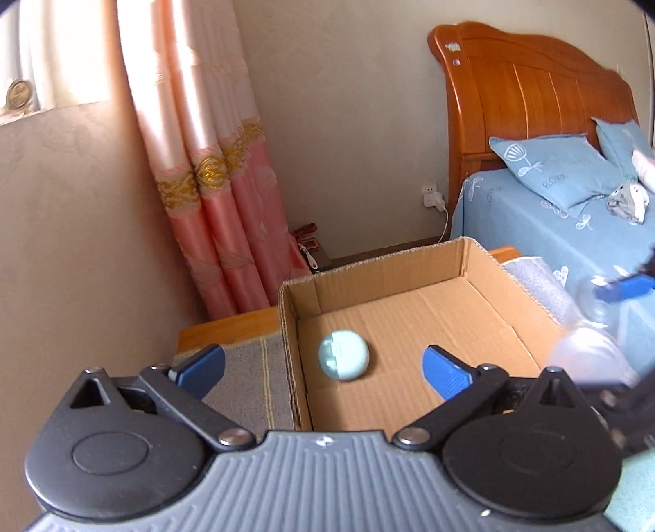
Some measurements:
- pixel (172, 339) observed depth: 43.3 cm
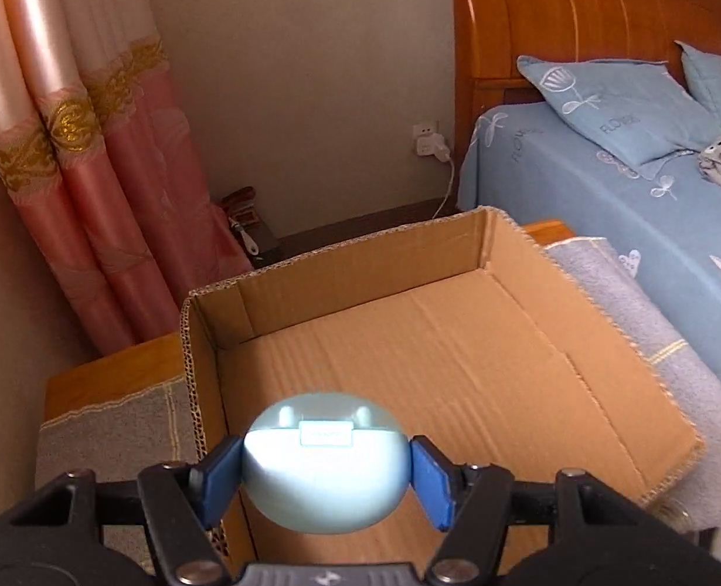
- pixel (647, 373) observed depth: 21.4 cm
